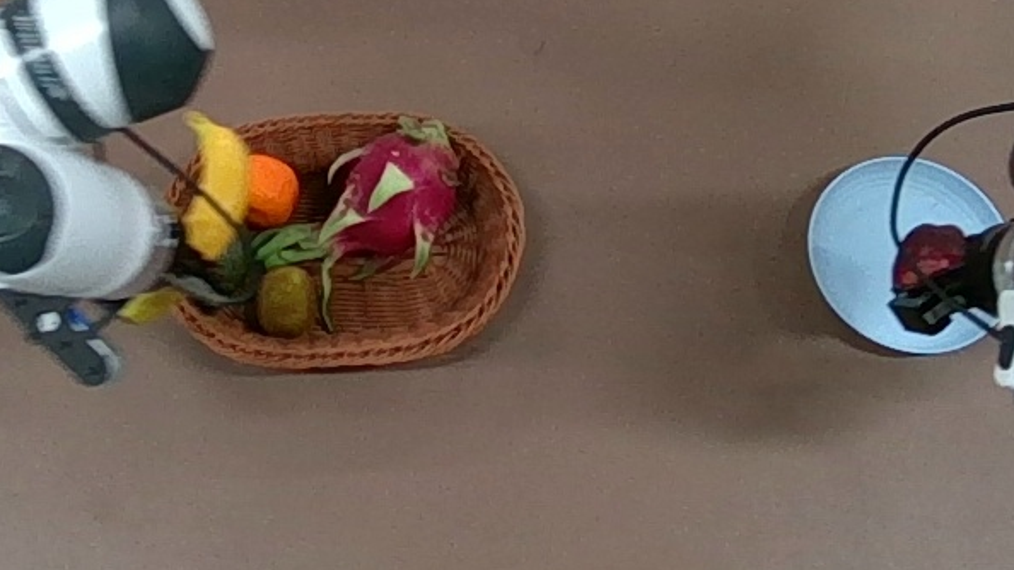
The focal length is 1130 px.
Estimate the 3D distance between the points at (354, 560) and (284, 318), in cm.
22.7
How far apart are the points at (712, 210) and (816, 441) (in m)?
0.240
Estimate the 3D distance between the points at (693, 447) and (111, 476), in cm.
54.1
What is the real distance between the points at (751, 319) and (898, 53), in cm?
34.1
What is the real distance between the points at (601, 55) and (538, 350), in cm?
32.7
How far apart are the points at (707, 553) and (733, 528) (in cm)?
3.4
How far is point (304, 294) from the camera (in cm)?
105.2
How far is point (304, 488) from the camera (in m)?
1.043
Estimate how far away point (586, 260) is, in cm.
111.3
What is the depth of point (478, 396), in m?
1.066
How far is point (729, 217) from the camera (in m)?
1.122
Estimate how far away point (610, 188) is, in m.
1.141
